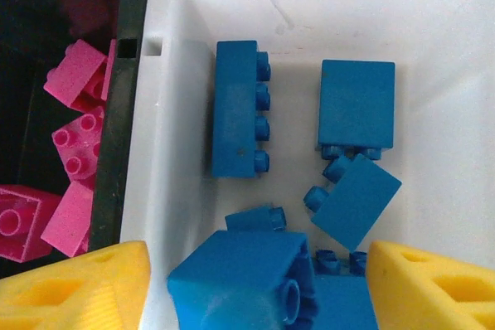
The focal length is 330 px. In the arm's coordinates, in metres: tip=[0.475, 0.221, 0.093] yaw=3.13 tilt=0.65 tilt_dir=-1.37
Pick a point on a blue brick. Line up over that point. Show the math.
Blue brick: at (240, 280)
Going straight down, the gripper lands at: (265, 248)
Offset right in the image ≈ -0.006 m
Offset up in the image ≈ -0.008 m
Image right, in the arm's axes = (cos(yaw), sin(yaw)) = (cos(3.13), sin(3.13)) = (-1.000, 0.012)
Image up, in the arm's axes = (-sin(yaw), cos(yaw)) = (-0.012, -1.000)
Move = offset right × image right + offset up × image up = -0.006 × (-1.000, 0.012) + (-0.008) × (-0.012, -1.000) = (0.006, 0.008) m
Goal = tip + move = (0.475, 0.221) + (0.006, 0.008) = (0.481, 0.229) m
Length of the move = √(0.006² + 0.008²) = 0.010 m
Lined up before moving (within 0.02 m)? 0.010 < 0.02, so yes
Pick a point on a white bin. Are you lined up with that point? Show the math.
White bin: at (455, 31)
Going straight down, the gripper lands at: (265, 248)
Offset right in the image ≈ 0.069 m
Offset up in the image ≈ 0.074 m
Image right, in the arm's axes = (cos(yaw), sin(yaw)) = (cos(3.13), sin(3.13)) = (-1.000, 0.012)
Image up, in the arm's axes = (-sin(yaw), cos(yaw)) = (-0.012, -1.000)
Move = offset right × image right + offset up × image up = 0.069 × (-1.000, 0.012) + 0.074 × (-0.012, -1.000) = (-0.070, -0.073) m
Goal = tip + move = (0.475, 0.221) + (-0.070, -0.073) = (0.405, 0.148) m
Length of the move = √((-0.070)² + (-0.073)²) = 0.101 m
Lined up (within 0.02 m)? 0.101 ≥ 0.02, so no
